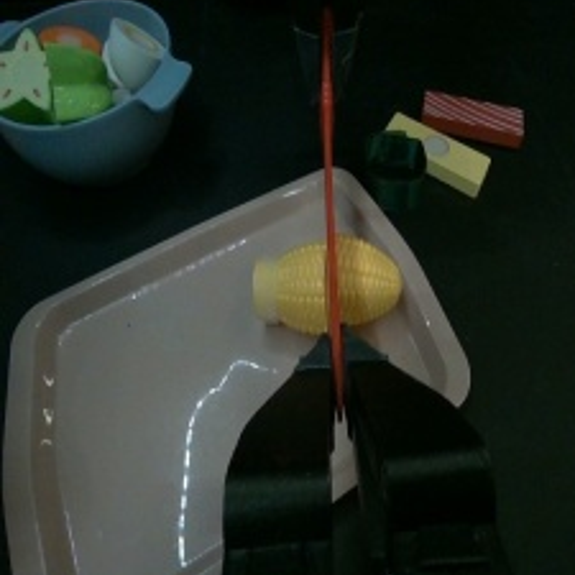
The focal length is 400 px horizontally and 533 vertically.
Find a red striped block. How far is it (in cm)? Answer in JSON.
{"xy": [448, 113], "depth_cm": 26.7}
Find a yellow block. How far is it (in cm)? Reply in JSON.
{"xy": [463, 169], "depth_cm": 24.5}
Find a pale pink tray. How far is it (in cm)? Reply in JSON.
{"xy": [134, 387], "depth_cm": 18.8}
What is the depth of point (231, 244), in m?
0.222
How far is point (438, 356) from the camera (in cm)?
18.4
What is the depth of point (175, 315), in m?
0.205
